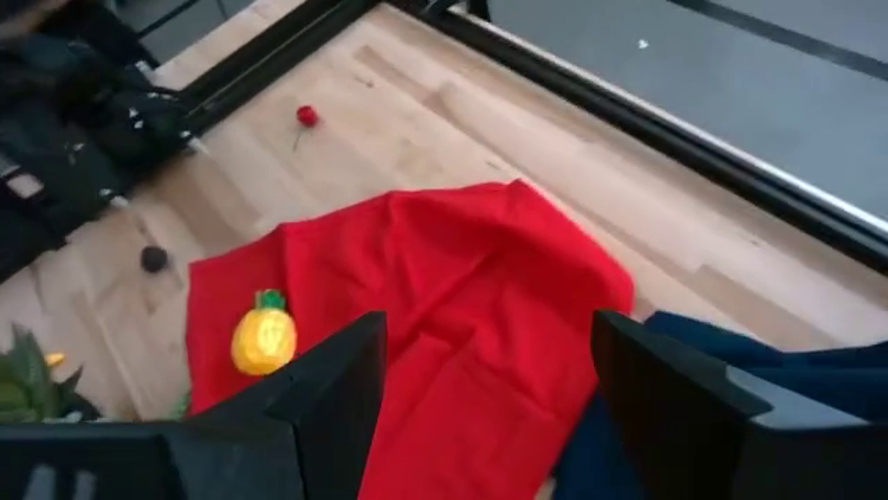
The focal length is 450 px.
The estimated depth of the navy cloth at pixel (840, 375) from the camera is 27 centimetres.
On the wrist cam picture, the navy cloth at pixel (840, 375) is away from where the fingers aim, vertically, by 11 centimetres down.
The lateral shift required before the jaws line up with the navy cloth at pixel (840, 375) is 23 centimetres to the right.
